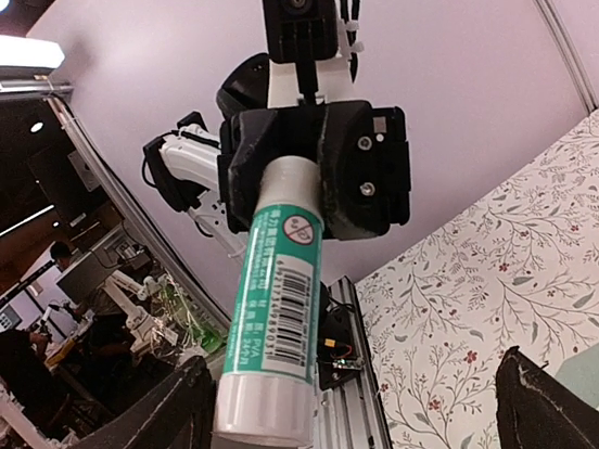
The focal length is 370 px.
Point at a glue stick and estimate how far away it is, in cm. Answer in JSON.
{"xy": [266, 399], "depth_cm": 6.9}
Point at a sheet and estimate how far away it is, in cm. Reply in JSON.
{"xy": [580, 243], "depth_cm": 45.4}
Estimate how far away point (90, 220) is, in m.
0.779
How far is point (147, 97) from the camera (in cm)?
66.4
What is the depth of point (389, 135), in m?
0.187
